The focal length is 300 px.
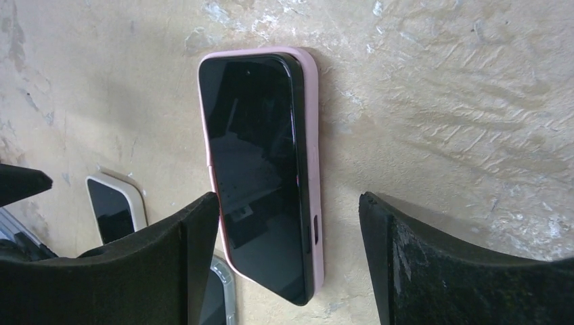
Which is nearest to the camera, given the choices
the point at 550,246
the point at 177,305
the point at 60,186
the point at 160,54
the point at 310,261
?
the point at 177,305

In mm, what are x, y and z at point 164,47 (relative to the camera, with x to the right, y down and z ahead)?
(-85, -79, 193)

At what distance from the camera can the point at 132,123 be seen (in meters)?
0.238

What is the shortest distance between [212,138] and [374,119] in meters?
0.094

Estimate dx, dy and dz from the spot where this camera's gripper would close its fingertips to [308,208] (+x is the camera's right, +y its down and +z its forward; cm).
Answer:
(1.0, 0.7, 0.6)

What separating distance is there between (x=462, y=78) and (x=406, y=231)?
6.9 centimetres

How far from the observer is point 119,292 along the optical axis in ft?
0.206

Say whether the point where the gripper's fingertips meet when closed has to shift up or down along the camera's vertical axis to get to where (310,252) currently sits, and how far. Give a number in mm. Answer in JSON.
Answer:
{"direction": "down", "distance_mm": 32}

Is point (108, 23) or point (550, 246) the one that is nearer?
point (550, 246)

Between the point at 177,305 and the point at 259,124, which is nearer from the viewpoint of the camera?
the point at 177,305

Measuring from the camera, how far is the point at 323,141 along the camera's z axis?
15.7cm

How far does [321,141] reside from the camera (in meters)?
0.158

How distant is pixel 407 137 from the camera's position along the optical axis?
13.5 cm

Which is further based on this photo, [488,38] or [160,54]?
[160,54]

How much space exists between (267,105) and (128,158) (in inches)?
7.00

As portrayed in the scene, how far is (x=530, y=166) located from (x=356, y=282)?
0.355ft

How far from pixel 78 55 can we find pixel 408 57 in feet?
0.868

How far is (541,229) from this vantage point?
120 millimetres

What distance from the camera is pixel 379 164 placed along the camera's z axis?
14.6 centimetres

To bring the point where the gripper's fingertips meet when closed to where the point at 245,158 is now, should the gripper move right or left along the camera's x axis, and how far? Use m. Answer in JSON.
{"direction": "left", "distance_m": 0.025}

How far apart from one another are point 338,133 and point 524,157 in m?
0.078

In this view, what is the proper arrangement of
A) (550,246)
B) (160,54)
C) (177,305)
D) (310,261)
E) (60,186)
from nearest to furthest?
(177,305) → (550,246) → (310,261) → (160,54) → (60,186)

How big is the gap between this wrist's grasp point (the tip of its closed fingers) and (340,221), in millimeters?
38

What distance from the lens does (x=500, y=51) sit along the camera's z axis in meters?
0.108

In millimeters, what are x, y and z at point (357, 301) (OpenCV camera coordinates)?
(40, 83, 181)

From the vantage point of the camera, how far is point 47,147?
33.8cm

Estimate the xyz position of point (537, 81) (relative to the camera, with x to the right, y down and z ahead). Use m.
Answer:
(0.089, -0.031, 0.106)
